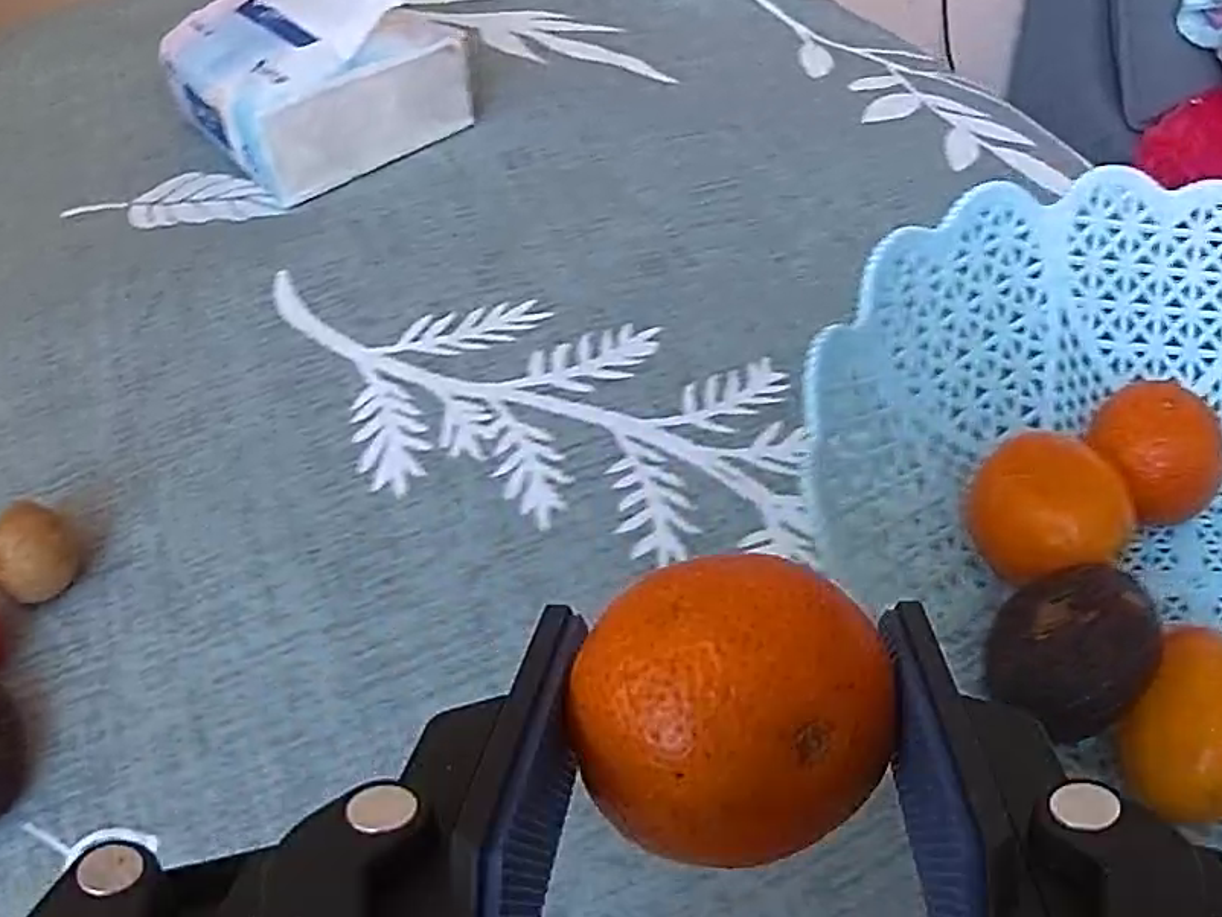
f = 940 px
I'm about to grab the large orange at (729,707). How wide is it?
4 centimeters.
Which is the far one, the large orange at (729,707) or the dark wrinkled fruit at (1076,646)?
The dark wrinkled fruit.
